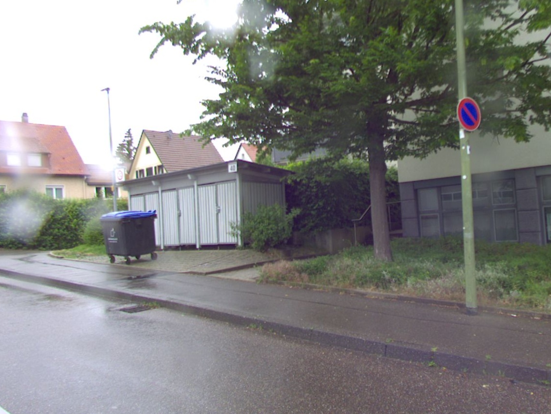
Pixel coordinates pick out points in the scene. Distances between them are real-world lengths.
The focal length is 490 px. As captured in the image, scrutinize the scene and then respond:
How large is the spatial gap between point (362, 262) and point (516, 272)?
277 centimetres

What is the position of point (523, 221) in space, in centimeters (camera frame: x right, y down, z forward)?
(590, 34, 1117)

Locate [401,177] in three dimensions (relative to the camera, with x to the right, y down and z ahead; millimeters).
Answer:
(3491, -805, 13194)

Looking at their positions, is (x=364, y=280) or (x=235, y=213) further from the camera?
(x=235, y=213)

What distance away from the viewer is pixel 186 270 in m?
11.2

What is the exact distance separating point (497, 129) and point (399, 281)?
2.77 meters

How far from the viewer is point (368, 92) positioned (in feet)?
23.9

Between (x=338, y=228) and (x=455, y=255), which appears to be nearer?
(x=455, y=255)

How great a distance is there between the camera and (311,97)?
851 centimetres

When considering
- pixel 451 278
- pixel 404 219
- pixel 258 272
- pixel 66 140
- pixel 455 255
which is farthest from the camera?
pixel 66 140

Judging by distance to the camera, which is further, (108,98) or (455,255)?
(108,98)

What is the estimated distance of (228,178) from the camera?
13.0m

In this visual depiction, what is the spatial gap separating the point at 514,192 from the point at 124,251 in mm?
9779

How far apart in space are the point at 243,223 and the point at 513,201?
267 inches

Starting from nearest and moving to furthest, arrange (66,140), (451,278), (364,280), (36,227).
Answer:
(451,278)
(364,280)
(36,227)
(66,140)

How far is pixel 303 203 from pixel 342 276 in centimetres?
611

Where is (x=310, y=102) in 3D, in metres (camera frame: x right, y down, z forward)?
(0.65, -1.87, 8.87)

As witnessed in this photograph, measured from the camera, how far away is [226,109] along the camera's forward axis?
9.03 m

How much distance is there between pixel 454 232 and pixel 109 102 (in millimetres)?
14398

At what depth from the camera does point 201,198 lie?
543 inches

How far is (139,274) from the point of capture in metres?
10.9

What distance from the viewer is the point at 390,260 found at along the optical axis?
28.6 ft

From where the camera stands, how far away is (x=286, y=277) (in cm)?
857
